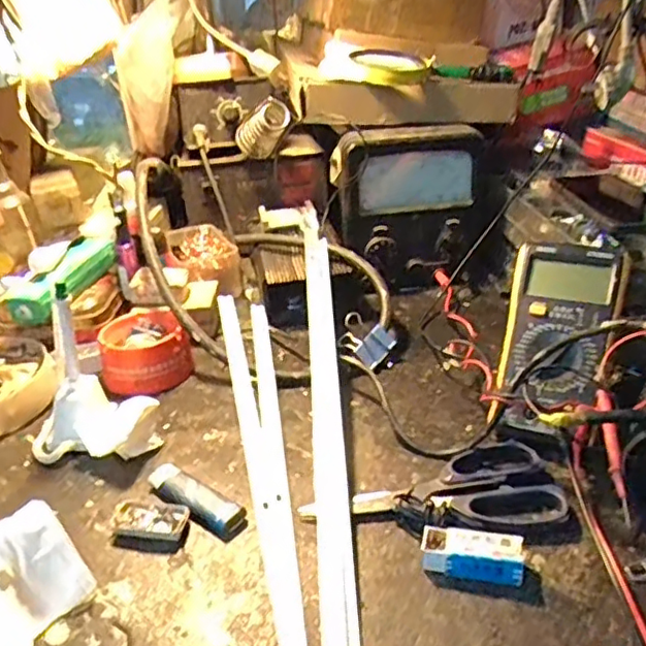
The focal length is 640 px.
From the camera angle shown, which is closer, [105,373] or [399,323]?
[105,373]

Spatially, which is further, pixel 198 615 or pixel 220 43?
pixel 220 43

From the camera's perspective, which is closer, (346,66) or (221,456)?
(221,456)

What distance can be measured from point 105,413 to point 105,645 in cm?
19.7

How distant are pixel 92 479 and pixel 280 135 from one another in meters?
0.449

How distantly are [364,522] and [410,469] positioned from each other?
0.066 m

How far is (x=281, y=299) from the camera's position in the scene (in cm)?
71.6

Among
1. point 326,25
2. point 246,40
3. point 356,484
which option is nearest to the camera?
point 356,484

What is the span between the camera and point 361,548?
16.59 inches

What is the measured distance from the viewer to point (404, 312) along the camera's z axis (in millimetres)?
725

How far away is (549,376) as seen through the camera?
1.641 ft

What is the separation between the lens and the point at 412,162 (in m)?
0.709

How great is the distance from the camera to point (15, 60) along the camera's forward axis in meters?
0.610

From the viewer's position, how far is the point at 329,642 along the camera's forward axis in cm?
36.2

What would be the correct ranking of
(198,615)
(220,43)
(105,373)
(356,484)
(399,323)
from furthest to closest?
(220,43), (399,323), (105,373), (356,484), (198,615)

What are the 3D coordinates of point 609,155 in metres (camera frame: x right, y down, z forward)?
(0.358, -0.210, 0.801)

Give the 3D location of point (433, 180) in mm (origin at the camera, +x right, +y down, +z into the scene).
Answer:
(125, -161, 722)

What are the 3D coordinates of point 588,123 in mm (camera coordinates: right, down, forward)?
(357, -268, 860)

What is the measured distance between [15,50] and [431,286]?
1.638 feet

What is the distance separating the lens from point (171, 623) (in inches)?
14.84

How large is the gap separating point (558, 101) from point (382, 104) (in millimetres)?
283

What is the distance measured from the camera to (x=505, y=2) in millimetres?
837

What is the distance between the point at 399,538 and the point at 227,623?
0.124 meters
